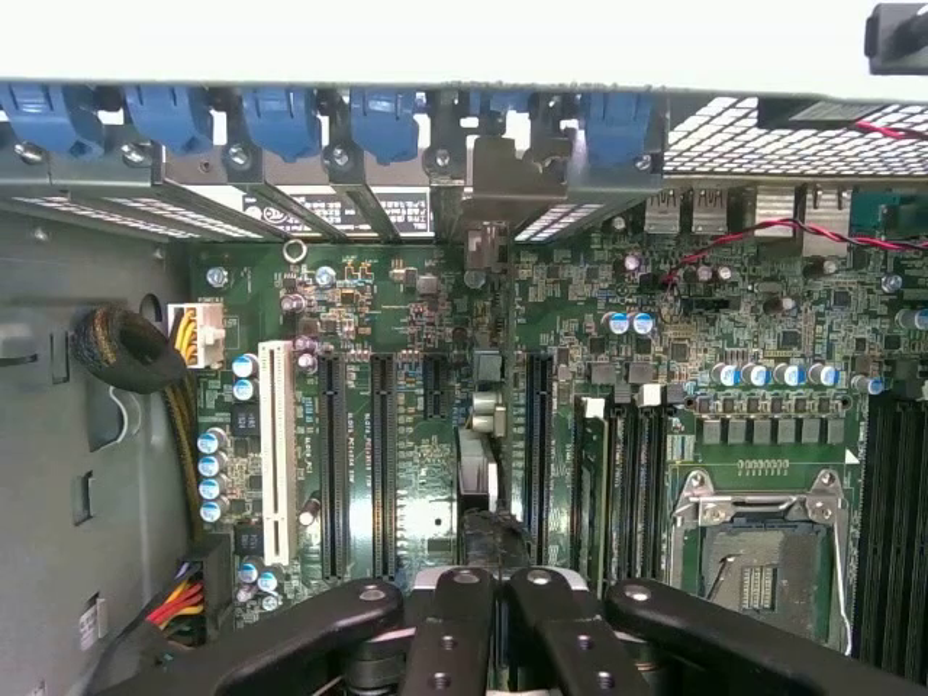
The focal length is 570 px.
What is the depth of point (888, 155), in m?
0.161
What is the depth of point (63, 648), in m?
0.159
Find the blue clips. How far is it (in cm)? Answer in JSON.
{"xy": [276, 116], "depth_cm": 10.0}
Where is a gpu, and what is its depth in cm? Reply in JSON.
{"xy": [482, 464], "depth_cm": 16.1}
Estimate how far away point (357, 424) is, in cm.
22.7
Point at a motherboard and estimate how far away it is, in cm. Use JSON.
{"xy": [399, 290], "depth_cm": 22.4}
